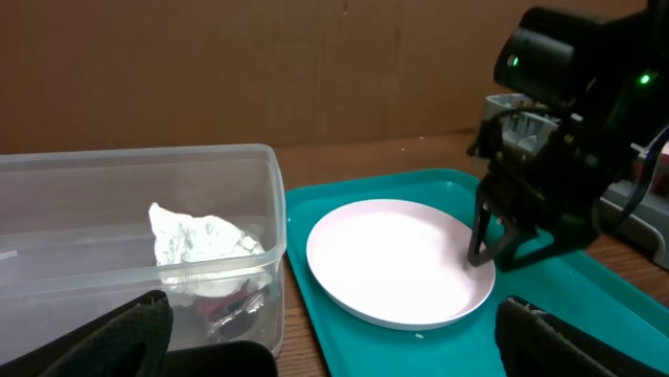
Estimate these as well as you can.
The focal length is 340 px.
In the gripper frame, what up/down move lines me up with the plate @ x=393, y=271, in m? Down: 0.153 m.
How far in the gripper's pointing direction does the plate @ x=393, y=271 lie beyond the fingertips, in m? 0.202 m.
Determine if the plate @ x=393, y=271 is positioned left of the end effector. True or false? False.
